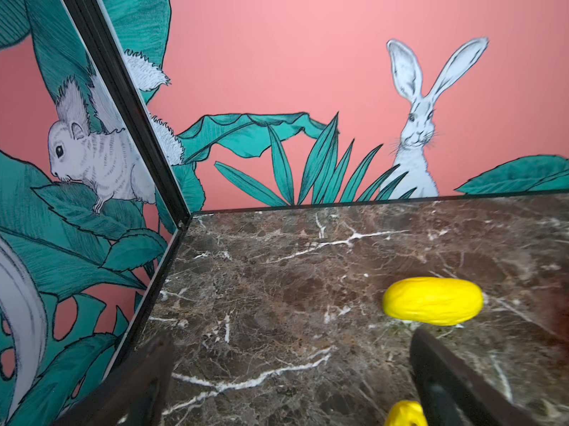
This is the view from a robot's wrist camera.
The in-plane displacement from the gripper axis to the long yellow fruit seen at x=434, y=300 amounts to 19.0 cm right and 15.8 cm down.
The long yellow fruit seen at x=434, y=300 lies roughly 29.7 cm from the fingertips.
